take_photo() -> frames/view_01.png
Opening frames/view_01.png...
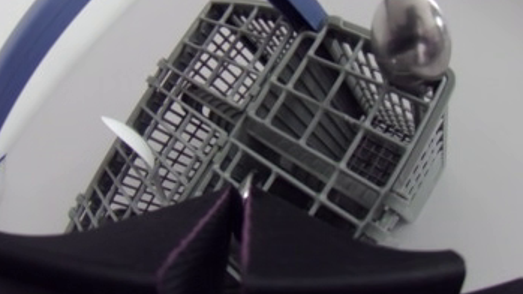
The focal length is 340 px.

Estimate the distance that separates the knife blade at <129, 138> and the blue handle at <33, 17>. Best guess: 0.092 m.
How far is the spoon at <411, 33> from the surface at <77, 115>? Approximately 0.492 m.
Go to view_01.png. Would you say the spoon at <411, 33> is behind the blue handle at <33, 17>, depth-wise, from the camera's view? Yes.
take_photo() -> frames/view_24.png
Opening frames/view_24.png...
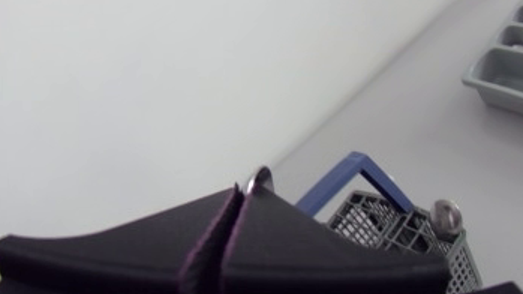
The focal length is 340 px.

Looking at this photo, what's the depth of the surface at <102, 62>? It's 0.591 m away.
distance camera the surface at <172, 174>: Somewhere near 0.712 m.
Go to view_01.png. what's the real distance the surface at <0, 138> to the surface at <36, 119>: They're about 0.138 m apart.
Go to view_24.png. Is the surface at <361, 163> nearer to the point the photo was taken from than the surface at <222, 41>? Yes.
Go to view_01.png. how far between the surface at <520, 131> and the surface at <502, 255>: approx 0.083 m
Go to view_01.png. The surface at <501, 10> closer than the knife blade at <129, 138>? No.
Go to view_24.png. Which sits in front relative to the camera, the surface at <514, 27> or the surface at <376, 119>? The closer one is the surface at <514, 27>.
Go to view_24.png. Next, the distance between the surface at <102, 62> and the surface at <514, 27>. I'd say 0.746 m.
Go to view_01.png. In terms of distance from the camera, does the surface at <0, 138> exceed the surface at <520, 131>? Yes.
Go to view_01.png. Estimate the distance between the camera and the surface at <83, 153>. Its depth is about 0.420 m.
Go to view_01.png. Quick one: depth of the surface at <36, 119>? The surface at <36, 119> sits about 0.554 m away.
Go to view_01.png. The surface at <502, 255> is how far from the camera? Roughly 0.167 m.
